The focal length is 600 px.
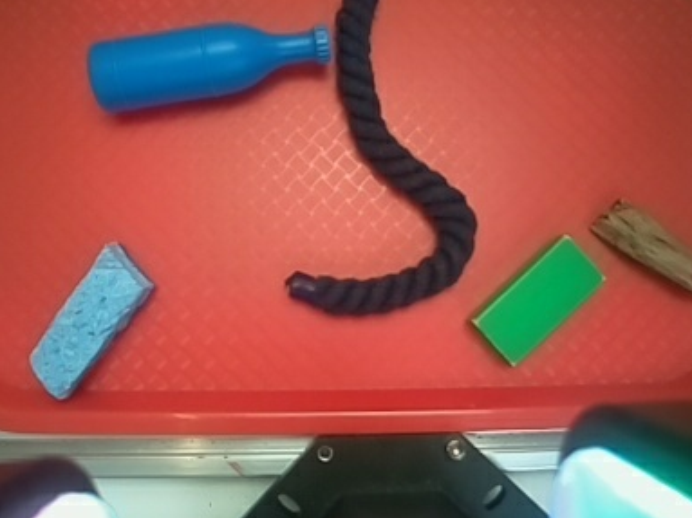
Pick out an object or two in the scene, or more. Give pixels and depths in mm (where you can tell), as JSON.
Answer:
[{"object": "light-blue sponge", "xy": [93, 316], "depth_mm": 271}, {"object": "dark navy rope", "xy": [400, 165]}, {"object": "blue bottle", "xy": [196, 65], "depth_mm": 272}, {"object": "green block", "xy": [537, 302], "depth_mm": 282}, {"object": "wood chip", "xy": [651, 246], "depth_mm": 283}]

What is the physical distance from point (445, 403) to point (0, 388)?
0.698ft

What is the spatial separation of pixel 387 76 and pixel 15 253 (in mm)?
204

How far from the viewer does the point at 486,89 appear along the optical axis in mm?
301

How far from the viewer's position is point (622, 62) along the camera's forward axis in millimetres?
305

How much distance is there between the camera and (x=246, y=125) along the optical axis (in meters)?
0.29

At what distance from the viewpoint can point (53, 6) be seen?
0.30 metres

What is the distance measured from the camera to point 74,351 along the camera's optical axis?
27.0cm

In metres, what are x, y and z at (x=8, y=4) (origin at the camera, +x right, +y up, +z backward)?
(-0.176, 0.133, -0.302)

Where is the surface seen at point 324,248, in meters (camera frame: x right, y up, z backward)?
(-0.011, 0.005, -0.290)

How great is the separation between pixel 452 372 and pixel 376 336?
41mm

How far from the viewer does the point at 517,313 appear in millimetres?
281

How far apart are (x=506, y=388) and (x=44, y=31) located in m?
0.29

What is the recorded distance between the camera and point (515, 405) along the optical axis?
0.895ft

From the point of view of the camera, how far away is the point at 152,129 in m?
0.29
